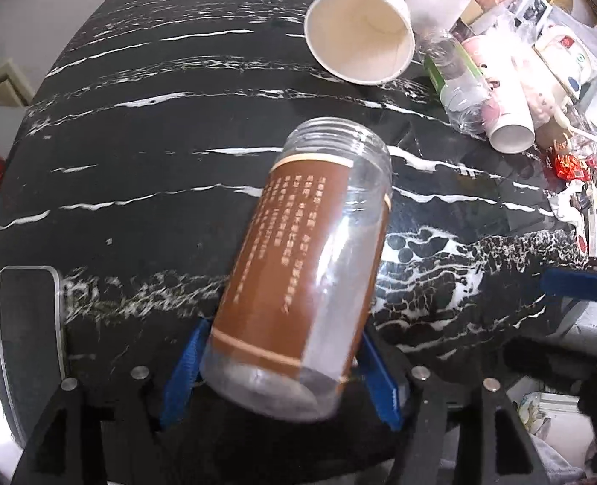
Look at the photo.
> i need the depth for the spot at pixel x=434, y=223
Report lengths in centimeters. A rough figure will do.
Looks like 18 centimeters.
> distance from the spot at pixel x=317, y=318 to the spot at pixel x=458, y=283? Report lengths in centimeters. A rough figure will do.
It's about 14 centimeters.
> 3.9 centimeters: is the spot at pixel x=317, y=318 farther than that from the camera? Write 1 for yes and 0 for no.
1
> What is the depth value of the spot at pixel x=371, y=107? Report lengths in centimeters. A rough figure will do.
The depth is 19 centimeters.
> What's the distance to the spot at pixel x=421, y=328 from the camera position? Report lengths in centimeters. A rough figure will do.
15 centimeters, roughly.
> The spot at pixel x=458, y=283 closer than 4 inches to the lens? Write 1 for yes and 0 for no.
0
